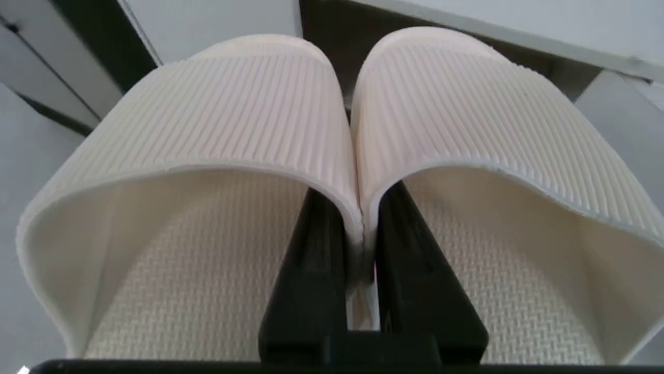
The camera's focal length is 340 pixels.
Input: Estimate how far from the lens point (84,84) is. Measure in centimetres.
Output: approx. 69.9 centimetres
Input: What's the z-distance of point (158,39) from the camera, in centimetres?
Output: approx. 46.2 centimetres
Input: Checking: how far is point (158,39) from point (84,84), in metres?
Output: approx. 0.363 metres
